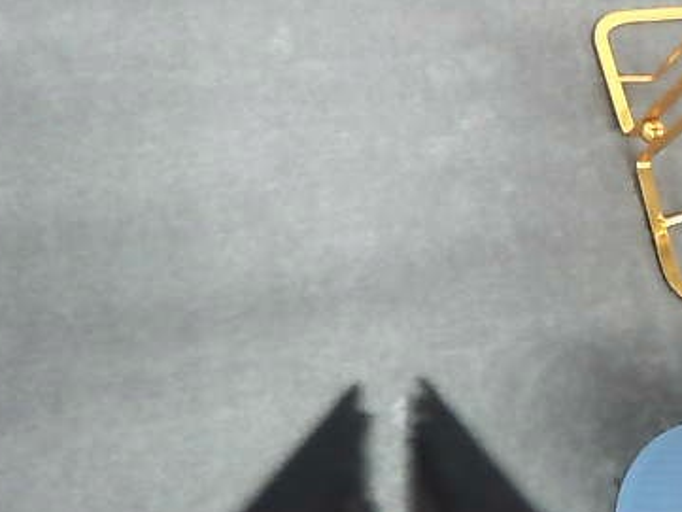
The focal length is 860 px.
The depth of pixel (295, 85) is 0.343 metres.
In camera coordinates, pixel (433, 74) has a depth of 0.351 metres.
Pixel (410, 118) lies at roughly 0.343 metres from the camera.
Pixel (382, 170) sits 0.336 metres from the camera.
